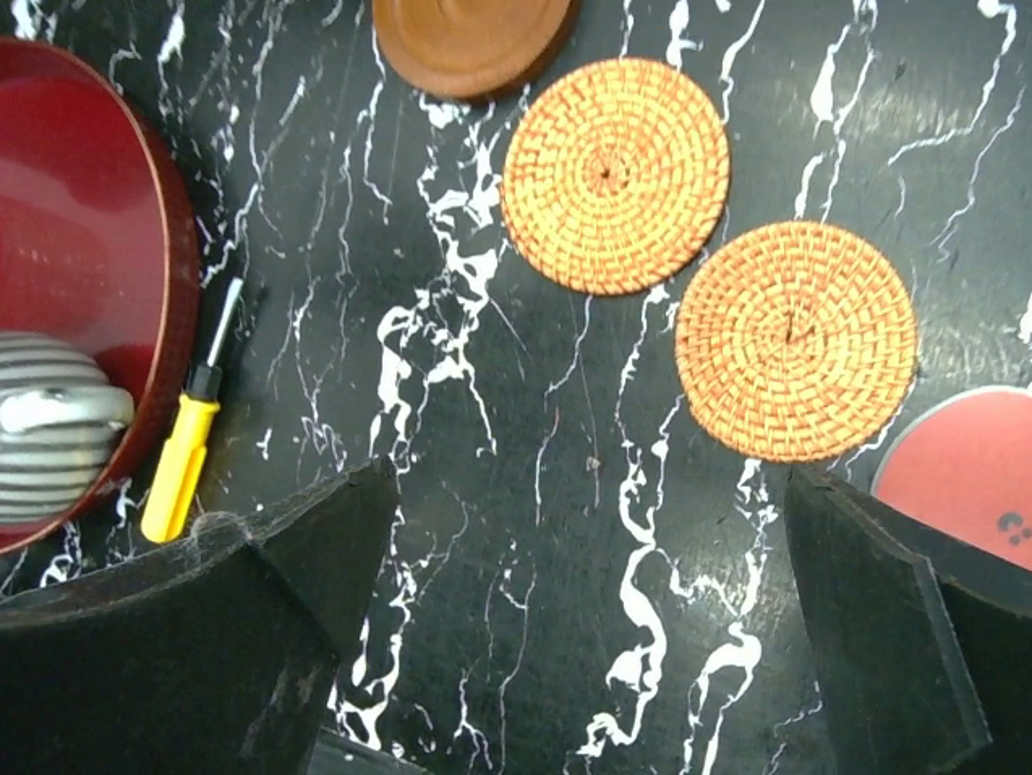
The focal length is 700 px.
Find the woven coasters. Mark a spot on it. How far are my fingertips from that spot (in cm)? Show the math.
Where the fingertips would meet: pixel (583, 476), depth ≈ 14.9 cm
Woven coasters: pixel (796, 339), depth ≈ 28.8 cm
Forward = object depth − fingertip depth = 28.8 − 14.9 = 13.9 cm
Right of the fingertips ≈ 8.0 cm
Down from the fingertips ≈ -3.9 cm
Straight-line distance = √(forward² + right² + down²) = √(13.9² + 8.0² + (-3.9)²) = 16.5 cm
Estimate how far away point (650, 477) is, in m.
0.309
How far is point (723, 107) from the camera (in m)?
0.307
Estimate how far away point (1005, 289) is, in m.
0.271
